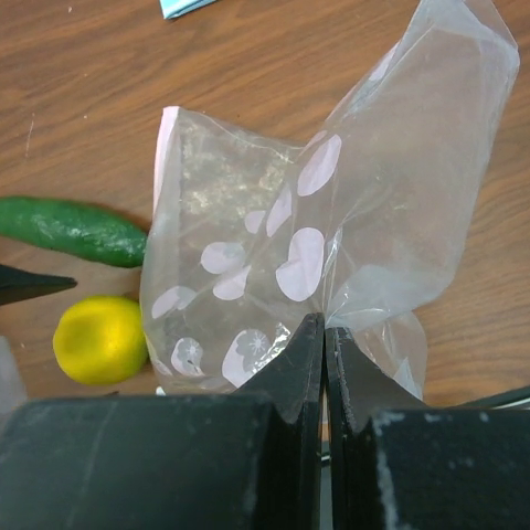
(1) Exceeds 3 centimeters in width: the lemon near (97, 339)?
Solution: yes
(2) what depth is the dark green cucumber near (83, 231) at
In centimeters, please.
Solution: approx. 35.5 centimeters
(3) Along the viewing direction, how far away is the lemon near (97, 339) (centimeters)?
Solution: approx. 33.3 centimeters
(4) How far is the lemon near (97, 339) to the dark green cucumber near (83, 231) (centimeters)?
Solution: approx. 9.1 centimeters
